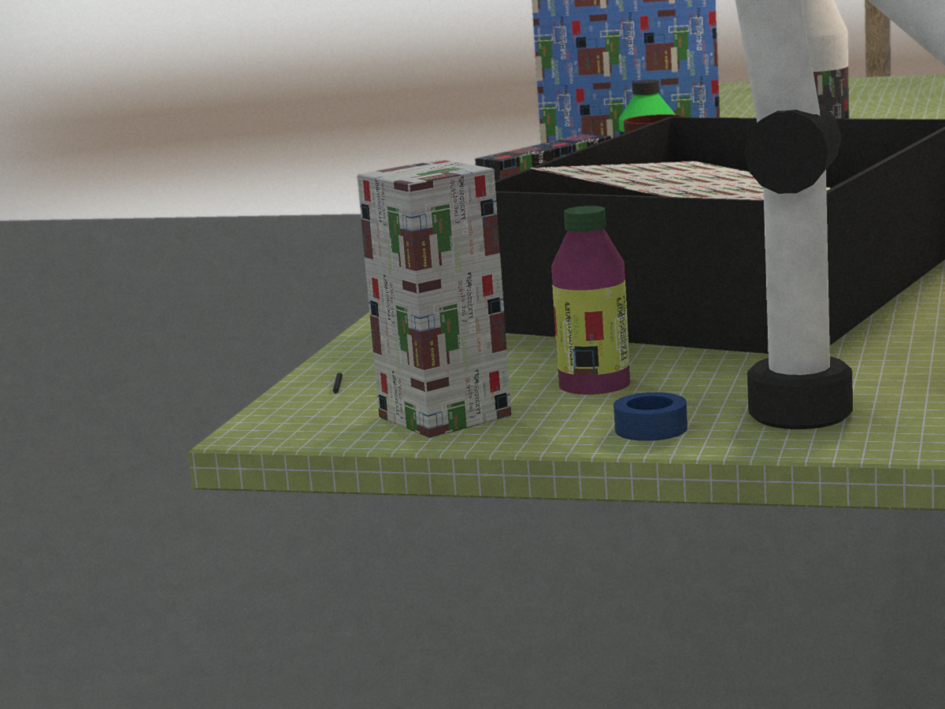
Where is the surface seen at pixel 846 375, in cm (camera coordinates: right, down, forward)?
(25.1, 1.4, 120.1)

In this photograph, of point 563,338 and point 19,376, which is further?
point 19,376

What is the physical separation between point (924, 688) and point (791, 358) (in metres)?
1.542

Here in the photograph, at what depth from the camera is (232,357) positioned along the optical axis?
469.3 centimetres

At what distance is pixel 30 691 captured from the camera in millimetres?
2807

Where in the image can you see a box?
(435, 295)

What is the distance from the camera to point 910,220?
1.543 metres

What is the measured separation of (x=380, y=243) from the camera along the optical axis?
4.066 ft

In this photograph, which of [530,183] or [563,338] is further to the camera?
[530,183]

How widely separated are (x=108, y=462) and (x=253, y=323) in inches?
46.74

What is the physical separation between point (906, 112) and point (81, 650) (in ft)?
5.138

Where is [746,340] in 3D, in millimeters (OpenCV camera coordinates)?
(213, -11, 1388)

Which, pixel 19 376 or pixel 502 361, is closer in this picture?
pixel 502 361

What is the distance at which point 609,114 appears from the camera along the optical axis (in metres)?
2.092

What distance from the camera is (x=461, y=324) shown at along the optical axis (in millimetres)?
1236

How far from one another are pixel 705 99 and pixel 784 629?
1.066m

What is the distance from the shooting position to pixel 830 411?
3.918ft

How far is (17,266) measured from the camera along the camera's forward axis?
6.059 meters
